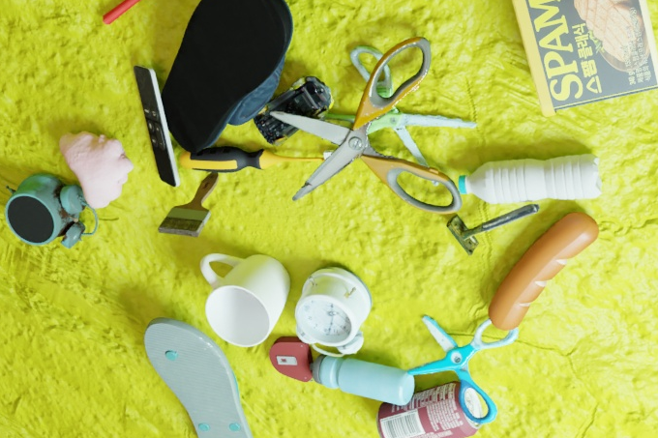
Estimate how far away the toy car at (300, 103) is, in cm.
96.1
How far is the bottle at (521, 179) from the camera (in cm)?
89.1
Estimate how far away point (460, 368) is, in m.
0.983
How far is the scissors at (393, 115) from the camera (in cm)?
93.1
